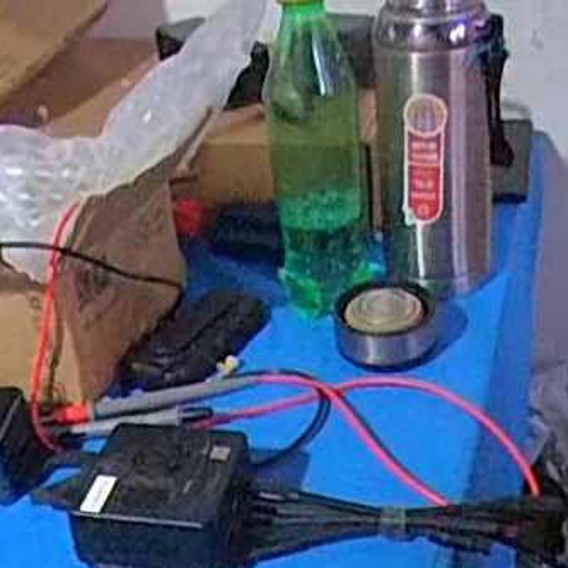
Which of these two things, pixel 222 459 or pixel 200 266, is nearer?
pixel 222 459

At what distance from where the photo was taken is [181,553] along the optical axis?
0.490 metres

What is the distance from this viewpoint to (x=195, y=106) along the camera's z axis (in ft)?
2.077

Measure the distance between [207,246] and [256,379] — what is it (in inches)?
6.88

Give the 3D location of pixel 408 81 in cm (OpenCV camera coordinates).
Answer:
(8.0, -13.1, 63.7)

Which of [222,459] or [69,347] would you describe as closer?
[222,459]

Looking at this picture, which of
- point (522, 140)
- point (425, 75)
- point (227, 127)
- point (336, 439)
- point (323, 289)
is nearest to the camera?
point (336, 439)

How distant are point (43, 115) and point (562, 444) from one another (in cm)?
60.0

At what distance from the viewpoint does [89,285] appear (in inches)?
23.90

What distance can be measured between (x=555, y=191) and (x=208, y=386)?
51.5 cm

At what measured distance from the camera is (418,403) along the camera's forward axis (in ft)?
2.065

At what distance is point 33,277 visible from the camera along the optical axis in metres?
0.576

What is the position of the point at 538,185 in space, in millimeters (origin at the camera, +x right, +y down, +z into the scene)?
(254, -99, 984)

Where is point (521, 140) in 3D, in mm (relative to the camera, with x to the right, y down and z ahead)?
(230, -139, 957)

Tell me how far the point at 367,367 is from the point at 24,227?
27.6cm

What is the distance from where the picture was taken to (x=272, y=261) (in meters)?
0.764

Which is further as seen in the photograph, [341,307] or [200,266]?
[200,266]

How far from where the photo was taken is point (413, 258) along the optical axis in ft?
2.362

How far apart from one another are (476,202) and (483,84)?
0.107m

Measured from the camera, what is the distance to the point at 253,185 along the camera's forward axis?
2.695ft

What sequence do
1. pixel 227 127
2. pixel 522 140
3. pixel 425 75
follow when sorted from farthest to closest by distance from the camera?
pixel 522 140 > pixel 227 127 > pixel 425 75

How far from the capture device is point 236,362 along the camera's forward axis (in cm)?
66.0

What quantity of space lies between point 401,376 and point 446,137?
0.163 metres
